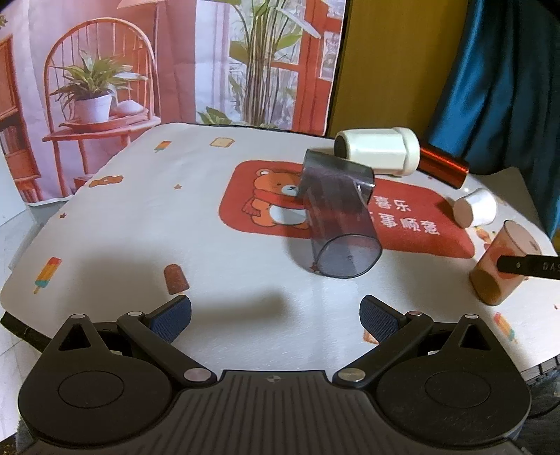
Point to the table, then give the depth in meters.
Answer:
[123, 228], 0.273 meters

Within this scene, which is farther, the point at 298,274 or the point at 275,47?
the point at 275,47

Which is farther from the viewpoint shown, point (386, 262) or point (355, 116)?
point (355, 116)

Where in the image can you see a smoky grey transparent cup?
(338, 219)

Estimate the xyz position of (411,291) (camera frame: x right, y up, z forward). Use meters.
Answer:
(0.146, -0.058, 0.248)

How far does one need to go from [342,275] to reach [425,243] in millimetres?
147

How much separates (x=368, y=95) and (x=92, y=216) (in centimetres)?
65.9

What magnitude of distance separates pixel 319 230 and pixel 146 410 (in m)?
0.211

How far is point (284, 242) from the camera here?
0.929 feet

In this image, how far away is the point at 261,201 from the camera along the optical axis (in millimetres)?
332

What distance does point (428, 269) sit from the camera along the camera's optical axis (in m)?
0.272

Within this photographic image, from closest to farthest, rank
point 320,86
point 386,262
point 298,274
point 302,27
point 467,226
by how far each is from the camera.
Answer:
1. point 298,274
2. point 386,262
3. point 467,226
4. point 302,27
5. point 320,86

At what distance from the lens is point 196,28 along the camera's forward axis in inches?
18.88

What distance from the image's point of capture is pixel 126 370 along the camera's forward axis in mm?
55

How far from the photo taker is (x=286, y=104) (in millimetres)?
656

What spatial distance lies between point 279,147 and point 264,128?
10.1 centimetres

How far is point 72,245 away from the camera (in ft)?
0.793

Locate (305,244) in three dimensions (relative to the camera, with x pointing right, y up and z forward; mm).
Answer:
(34, -9, 284)

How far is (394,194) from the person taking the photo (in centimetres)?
38.6
